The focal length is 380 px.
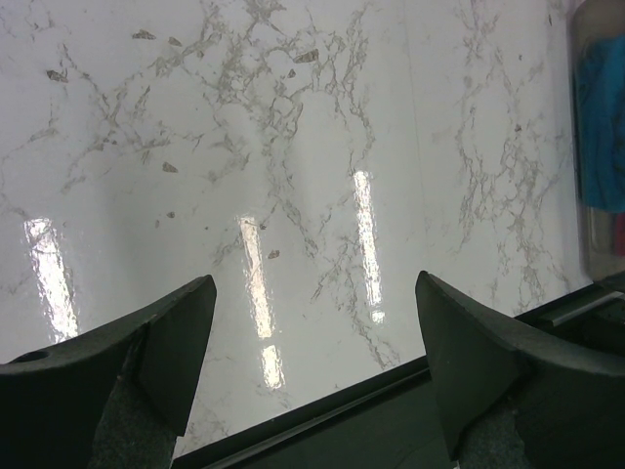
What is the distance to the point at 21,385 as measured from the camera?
5.3 cm

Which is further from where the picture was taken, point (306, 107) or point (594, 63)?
point (594, 63)

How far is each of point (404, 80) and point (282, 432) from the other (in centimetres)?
34.5

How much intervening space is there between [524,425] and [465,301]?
0.04 metres

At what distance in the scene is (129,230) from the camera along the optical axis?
0.870 feet

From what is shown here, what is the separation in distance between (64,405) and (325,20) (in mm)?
343

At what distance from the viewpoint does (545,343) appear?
3.18 inches

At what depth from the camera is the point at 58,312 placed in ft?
0.81

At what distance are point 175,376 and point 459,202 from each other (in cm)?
37.1

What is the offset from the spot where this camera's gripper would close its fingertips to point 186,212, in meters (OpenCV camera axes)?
(-0.096, -0.036, 0.133)

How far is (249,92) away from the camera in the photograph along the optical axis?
300mm

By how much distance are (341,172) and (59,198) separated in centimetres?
21.5

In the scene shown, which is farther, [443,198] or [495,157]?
[495,157]

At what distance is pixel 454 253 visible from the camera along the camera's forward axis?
16.37 inches

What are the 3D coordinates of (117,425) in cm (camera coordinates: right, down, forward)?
(-4.1, 3.8, 7.7)

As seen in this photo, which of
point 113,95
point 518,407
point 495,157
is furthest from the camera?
point 495,157

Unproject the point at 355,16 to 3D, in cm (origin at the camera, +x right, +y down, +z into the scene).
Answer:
(3.4, -19.7, 34.1)

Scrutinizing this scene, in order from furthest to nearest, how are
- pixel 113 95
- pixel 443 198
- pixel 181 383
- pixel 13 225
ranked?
pixel 443 198, pixel 113 95, pixel 13 225, pixel 181 383

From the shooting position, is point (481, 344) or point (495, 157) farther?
point (495, 157)

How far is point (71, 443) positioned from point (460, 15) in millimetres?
470

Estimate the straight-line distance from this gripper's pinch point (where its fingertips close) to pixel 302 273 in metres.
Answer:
0.18

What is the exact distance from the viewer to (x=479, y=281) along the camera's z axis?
43.6 centimetres

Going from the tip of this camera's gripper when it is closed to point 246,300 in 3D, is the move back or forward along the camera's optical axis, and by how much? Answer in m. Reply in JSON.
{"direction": "forward", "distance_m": 0.159}

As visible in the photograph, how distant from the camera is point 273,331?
0.32 m

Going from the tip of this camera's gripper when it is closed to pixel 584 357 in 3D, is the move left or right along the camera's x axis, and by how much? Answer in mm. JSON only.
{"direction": "right", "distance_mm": 52}

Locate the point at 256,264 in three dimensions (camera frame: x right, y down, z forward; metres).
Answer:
(-0.050, 0.023, 0.310)

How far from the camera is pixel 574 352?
0.245 feet
